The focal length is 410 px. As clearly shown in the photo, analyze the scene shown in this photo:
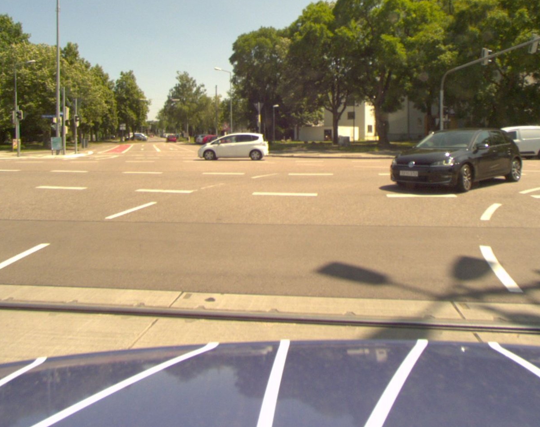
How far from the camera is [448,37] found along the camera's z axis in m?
27.6

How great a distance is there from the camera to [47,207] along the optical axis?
8960 millimetres

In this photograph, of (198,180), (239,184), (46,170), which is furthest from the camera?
(46,170)

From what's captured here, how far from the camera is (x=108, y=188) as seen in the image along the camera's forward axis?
1146 cm

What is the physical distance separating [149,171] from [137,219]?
8795 mm

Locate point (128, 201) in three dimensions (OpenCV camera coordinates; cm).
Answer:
(-320, -33, 949)

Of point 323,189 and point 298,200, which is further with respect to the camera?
point 323,189

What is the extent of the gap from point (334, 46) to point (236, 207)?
88.2 ft

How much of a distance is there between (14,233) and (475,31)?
26.6 metres

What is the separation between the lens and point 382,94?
3773 cm

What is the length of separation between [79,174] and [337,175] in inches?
369

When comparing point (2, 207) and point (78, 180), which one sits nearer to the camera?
point (2, 207)

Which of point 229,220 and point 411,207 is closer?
point 229,220

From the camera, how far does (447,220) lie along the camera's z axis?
7235mm

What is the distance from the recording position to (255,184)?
38.8 feet

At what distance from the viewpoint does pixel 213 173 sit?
15.0 metres

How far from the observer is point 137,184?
12.3 meters

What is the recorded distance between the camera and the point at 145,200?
9.51 metres

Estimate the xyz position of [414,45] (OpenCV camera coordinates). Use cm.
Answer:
(1120, -1279, 2907)

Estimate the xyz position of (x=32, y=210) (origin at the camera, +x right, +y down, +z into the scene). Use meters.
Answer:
(-4.88, -0.12, 8.73)

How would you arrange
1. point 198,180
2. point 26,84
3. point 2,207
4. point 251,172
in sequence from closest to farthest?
1. point 2,207
2. point 198,180
3. point 251,172
4. point 26,84

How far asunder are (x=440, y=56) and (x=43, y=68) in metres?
40.4

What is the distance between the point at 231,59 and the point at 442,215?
236ft
